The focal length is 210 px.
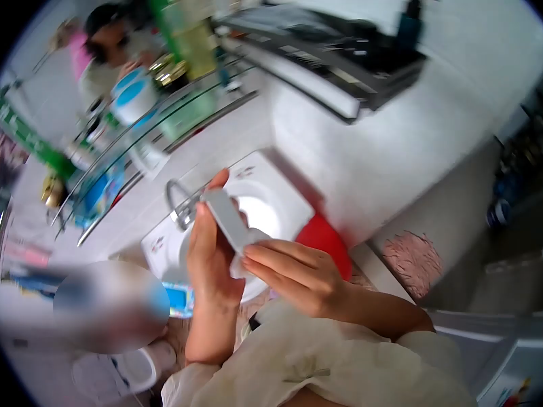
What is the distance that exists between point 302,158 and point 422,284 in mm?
1412

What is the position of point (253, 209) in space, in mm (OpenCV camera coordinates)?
(-62, 22, 729)

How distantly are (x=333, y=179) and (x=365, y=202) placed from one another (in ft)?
0.422

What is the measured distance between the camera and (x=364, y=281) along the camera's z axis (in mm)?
1288

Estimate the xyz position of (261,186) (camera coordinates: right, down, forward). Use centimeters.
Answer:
(-3.5, -6.0, 73.5)

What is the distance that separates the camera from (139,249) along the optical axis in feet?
2.549

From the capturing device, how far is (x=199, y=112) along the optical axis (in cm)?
38.6

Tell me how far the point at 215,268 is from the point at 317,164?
0.532 meters

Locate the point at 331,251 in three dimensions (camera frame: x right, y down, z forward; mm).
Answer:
(242, 195, 806)

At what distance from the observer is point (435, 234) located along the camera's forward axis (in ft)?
4.549

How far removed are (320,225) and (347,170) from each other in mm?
355

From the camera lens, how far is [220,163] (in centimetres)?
72.6

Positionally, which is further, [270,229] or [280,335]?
[270,229]

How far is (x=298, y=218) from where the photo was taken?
0.680m

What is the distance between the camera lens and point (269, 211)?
0.710m

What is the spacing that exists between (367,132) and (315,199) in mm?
517

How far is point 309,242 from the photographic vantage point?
740mm

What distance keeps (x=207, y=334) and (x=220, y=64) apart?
51.0 centimetres

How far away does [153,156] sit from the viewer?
0.377 metres
